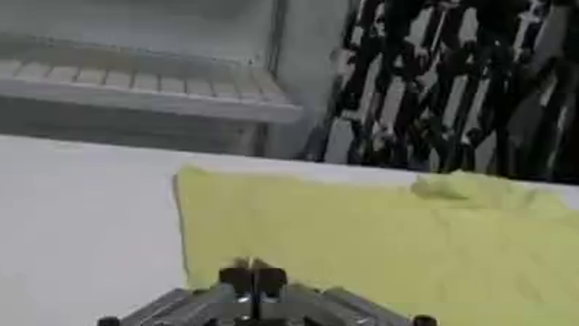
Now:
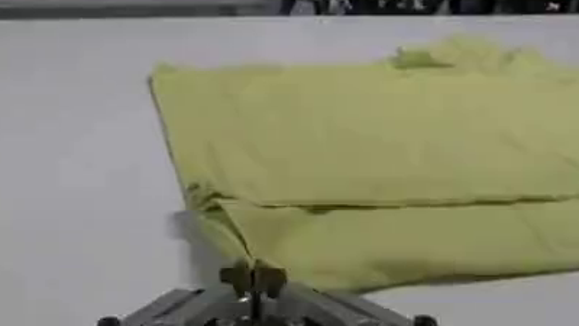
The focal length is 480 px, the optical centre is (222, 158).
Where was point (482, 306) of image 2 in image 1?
out of view
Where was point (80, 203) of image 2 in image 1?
out of view
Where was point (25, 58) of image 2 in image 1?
[15, 199]
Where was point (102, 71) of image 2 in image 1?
[107, 234]
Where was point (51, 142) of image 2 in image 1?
out of view
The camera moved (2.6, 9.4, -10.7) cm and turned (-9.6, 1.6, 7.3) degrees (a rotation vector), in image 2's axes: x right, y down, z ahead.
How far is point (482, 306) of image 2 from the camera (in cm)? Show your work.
Same point in image 1: out of view, so can't triangulate
Depth by eye ≈ 23.8 cm
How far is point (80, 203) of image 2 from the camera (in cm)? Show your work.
Same point in image 1: out of view, so can't triangulate
Depth by eye ≈ 29.4 cm
